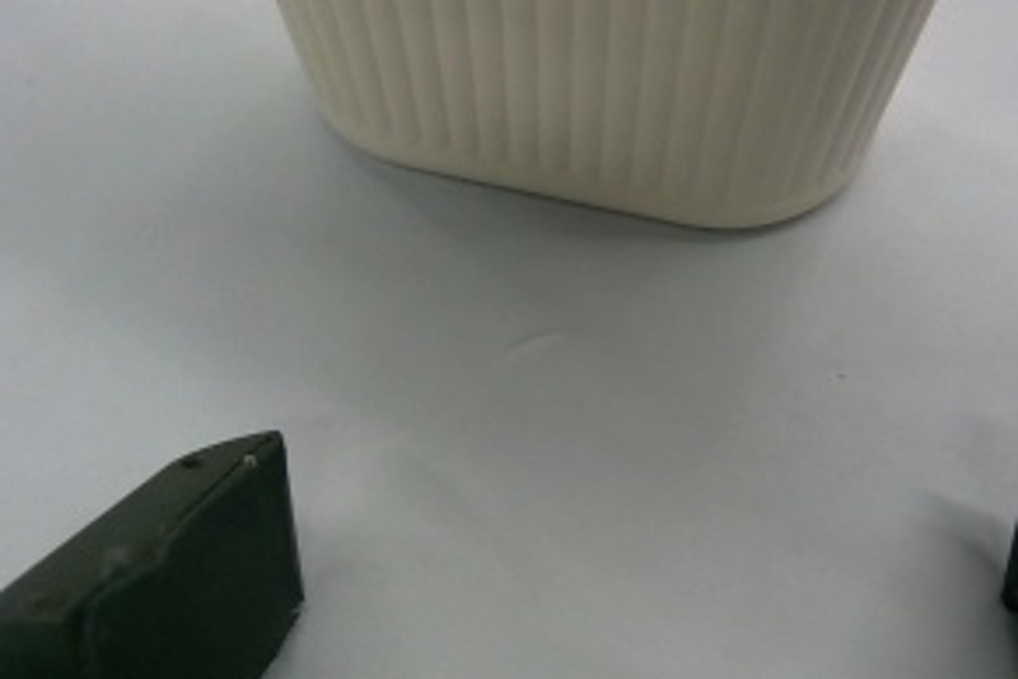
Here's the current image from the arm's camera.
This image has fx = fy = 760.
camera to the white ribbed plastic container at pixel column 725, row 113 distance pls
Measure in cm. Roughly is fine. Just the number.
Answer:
10
